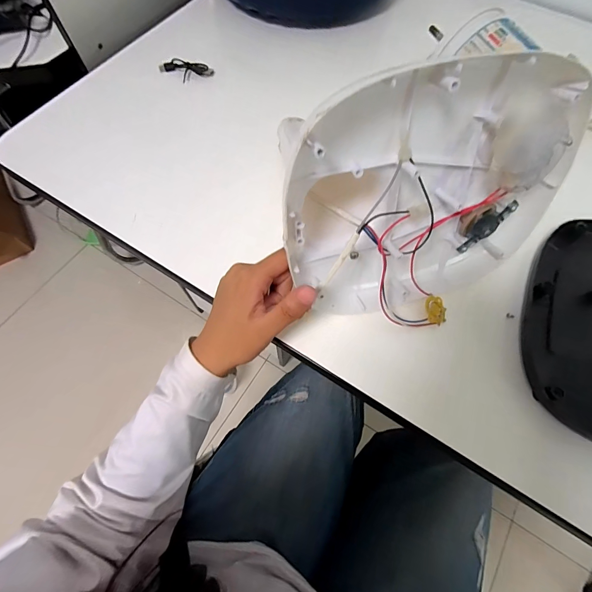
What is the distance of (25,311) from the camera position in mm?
1084

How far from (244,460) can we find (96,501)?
0.21 meters

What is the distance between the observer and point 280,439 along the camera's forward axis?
46.8 centimetres

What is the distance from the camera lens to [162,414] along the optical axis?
0.888 feet

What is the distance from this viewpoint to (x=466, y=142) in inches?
9.80

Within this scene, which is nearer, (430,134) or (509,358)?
(430,134)

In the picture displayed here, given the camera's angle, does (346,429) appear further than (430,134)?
Yes

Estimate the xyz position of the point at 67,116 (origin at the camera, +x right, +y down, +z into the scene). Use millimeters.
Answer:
(-321, -252, 463)

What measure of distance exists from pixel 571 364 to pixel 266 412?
380 mm

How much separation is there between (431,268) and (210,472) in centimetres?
40.0

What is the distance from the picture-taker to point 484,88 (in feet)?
0.73

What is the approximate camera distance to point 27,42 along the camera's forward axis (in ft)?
1.55

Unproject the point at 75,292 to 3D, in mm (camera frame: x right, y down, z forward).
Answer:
(-800, -11, 1198)

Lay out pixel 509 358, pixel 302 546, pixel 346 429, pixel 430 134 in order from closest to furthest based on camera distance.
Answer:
pixel 430 134 → pixel 509 358 → pixel 302 546 → pixel 346 429

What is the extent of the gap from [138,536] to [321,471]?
251 mm

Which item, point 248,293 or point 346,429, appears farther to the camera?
point 346,429

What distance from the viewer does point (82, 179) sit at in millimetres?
545

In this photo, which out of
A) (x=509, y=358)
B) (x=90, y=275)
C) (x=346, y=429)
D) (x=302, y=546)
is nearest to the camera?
(x=509, y=358)

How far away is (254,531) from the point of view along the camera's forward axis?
1.301ft

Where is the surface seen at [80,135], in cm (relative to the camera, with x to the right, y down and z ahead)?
(-32.3, -24.1, 49.4)

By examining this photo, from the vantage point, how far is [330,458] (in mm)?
475

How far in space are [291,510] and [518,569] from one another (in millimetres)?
806

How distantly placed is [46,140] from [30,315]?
895 mm
